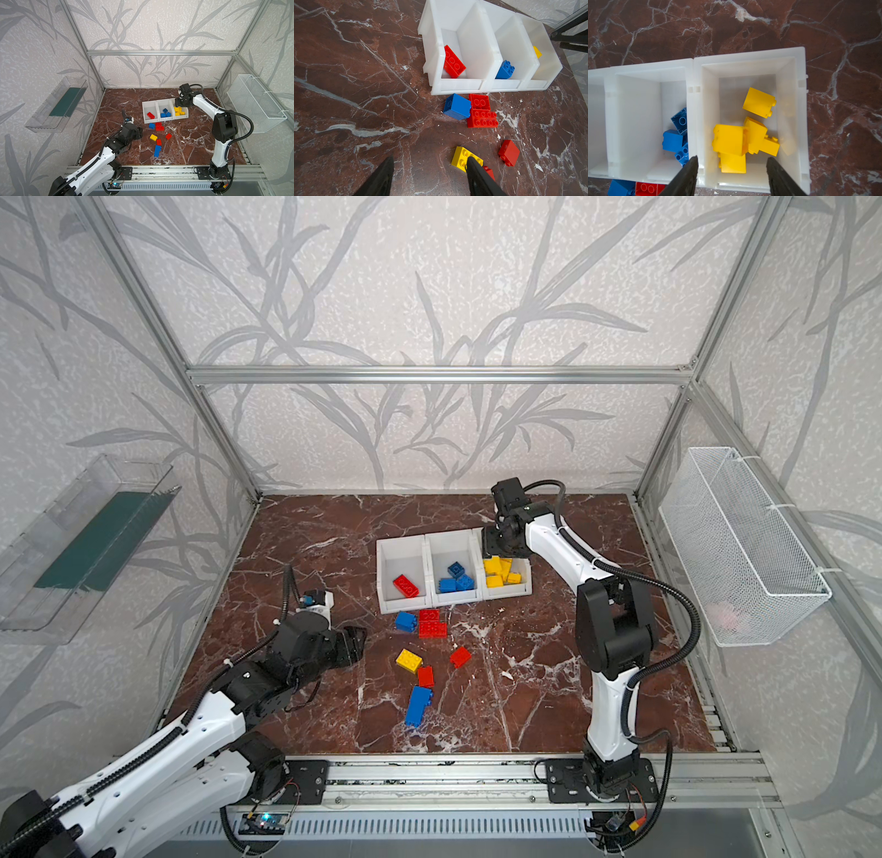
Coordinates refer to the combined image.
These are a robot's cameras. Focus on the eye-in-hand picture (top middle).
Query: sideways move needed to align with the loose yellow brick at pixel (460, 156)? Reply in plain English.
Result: 5.3 cm to the right or so.
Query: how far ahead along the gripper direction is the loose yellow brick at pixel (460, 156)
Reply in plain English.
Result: 7.3 cm ahead.
